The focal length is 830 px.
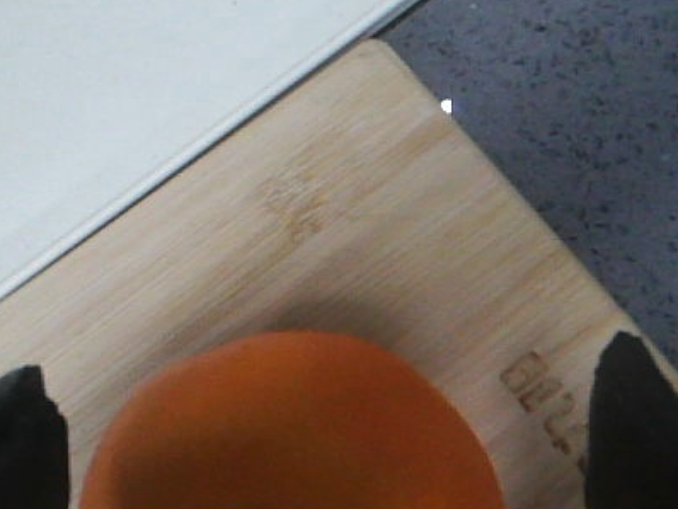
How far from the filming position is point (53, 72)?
23.6 centimetres

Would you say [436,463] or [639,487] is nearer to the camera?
[639,487]

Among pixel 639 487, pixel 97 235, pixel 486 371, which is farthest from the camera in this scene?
pixel 97 235

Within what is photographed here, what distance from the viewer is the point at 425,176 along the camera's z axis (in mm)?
201

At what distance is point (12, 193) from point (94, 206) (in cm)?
2.6

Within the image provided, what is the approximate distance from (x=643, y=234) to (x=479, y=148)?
4.4 centimetres

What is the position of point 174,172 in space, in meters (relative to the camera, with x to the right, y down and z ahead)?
(-0.042, -0.021, 0.214)

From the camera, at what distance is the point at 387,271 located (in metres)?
0.196

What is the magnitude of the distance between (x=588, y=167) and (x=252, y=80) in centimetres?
9.0

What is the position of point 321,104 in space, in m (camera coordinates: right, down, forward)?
(-0.005, -0.038, 0.211)

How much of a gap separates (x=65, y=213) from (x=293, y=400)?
0.364ft

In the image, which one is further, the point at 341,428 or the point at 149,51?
the point at 149,51

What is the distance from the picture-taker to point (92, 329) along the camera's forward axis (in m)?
0.202

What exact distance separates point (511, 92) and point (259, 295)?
0.083m

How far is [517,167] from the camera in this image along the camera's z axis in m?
0.209

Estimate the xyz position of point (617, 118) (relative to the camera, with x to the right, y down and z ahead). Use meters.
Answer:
(0.070, -0.034, 0.210)

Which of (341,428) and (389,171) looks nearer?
(341,428)

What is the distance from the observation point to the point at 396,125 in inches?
8.11

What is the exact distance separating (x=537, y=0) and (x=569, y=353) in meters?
0.096

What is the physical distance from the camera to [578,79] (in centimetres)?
21.4

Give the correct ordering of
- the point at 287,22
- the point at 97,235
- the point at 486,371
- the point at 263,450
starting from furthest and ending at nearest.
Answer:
the point at 287,22
the point at 97,235
the point at 486,371
the point at 263,450

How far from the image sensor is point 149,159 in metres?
0.222

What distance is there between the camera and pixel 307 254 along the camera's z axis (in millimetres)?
200
